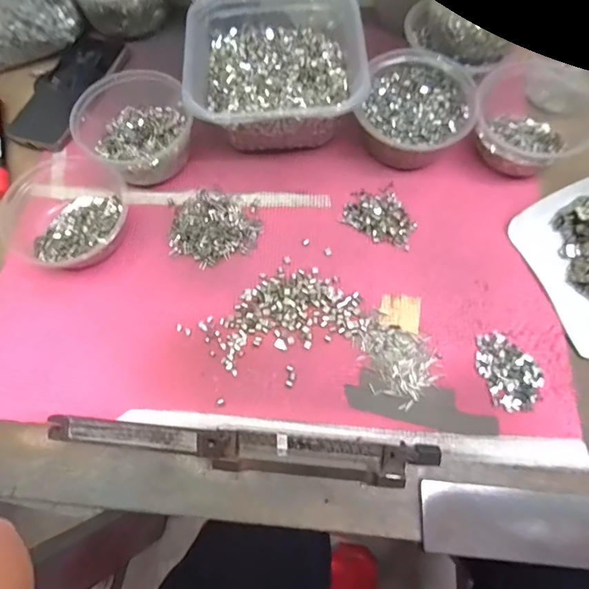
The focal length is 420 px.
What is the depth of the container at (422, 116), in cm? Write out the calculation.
Edge pixels: (414, 48), (414, 169)
Actual span ≈ 12.2 cm
Span in pixels = 169 - 48 = 121 px
Depth = focal length × actual span / span in pixels = 420 × 12.2 / 121 = 42.3 cm
